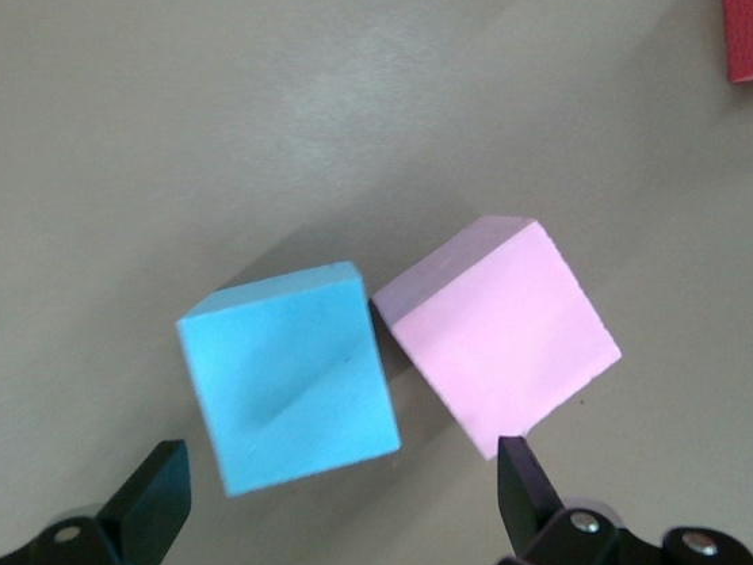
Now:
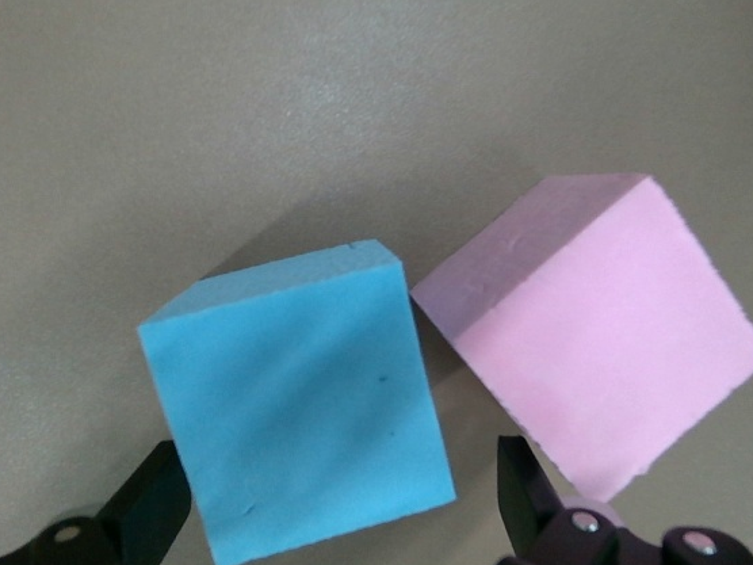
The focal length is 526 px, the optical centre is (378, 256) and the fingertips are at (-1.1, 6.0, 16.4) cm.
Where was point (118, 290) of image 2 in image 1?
[156, 297]
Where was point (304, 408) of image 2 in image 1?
[293, 377]
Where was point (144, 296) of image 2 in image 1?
[176, 301]
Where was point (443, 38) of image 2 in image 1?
[402, 109]
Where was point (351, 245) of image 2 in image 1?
[331, 265]
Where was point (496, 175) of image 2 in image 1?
[444, 213]
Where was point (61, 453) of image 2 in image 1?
[106, 423]
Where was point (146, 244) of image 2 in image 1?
[177, 263]
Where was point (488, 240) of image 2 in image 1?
[432, 260]
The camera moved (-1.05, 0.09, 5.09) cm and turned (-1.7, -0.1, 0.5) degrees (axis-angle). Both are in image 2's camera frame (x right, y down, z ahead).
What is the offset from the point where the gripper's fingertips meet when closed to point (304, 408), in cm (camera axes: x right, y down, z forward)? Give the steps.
In image 1: (293, 377)
Lens distortion: small
Without the rotation = (293, 377) rotated by (1.7, 0.1, -0.5) degrees = (295, 361)
Disparity in y = 361 - 408 = -47 px
Pixels from centre = 361 - 256 = 105 px
Depth = (focal length · move down - pixels from centre · move ahead) / disparity = (526 · 0.09 - 105 · 5.09) / (-47) = (47.34 - 534.45) / (-47) = -487.11 / (-47) = 10.4 cm
Right of the camera = (x - centre x) · depth / focal length = (304 - 378) · 10.4 / 526 = -1.5 cm
Down from the camera = (y - centre y) · depth / focal length = (408 - 256) · 10.4 / 526 = 3.0 cm
From the fingertips = (right, down, depth) - fingertips = (-1.5, 3.0, 10.4) - (-1.1, 6.0, 16.4) = (-0.4, -3.0, -6.0) cm
Would the fingertips close on that exact spot? no
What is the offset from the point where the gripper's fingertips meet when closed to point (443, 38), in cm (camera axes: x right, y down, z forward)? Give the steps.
In image 1: (402, 109)
Lens distortion: small
Without the rotation = (402, 109) rotated by (1.7, 0.1, -0.5) degrees = (402, 92)
Disparity in y = 92 - 38 = 54 px
Pixels from centre = 92 - 256 = -164 px
Depth = (focal length · move down - pixels from centre · move ahead) / disparity = (526 · 0.09 - (-164) · 5.09) / 54 = (47.34 - (-834.76)) / 54 = 882.1 / 54 = 16.3 cm
Right of the camera = (x - centre x) · depth / focal length = (443 - 378) · 16.3 / 526 = 2.0 cm
Down from the camera = (y - centre y) · depth / focal length = (38 - 256) · 16.3 / 526 = -6.8 cm
From the fingertips = (right, down, depth) - fingertips = (2.0, -6.8, 16.3) - (-1.1, 6.0, 16.4) = (3.1, -12.8, -0.1) cm
Would the fingertips close on that exact spot? no
